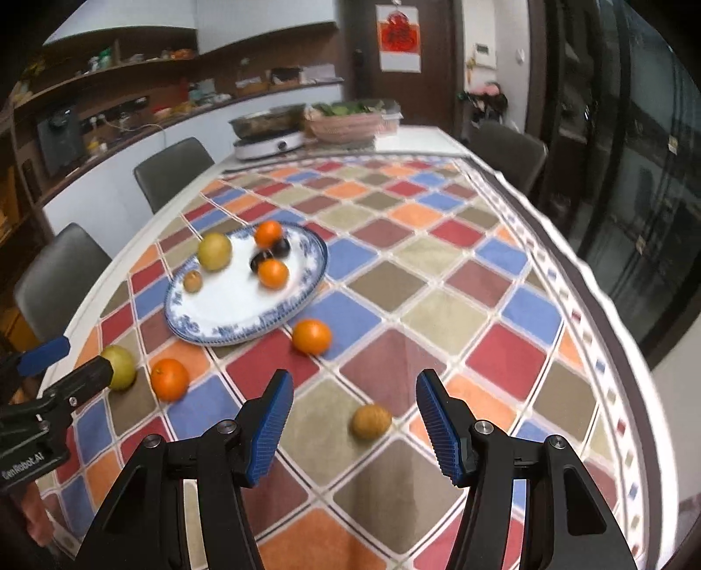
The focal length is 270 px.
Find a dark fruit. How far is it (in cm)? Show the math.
Position in the image: (263, 254)
Edges: (250, 269), (270, 250)
Size in pixels = √((270 − 250)² + (269 − 250)²) = 28 px
Physical size ≈ 3.1 cm
Distance = focal length × physical size ÷ size in pixels = 270 × 3.1 ÷ 28 = 29.9 cm
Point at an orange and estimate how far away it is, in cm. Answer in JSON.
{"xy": [169, 375], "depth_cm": 18.8}
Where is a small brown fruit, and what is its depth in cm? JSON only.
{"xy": [371, 420], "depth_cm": 16.8}
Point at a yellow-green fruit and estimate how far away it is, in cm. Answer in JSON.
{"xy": [215, 246], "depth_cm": 30.1}
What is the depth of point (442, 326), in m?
0.24
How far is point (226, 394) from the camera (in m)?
0.21
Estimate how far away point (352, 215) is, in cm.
39.8
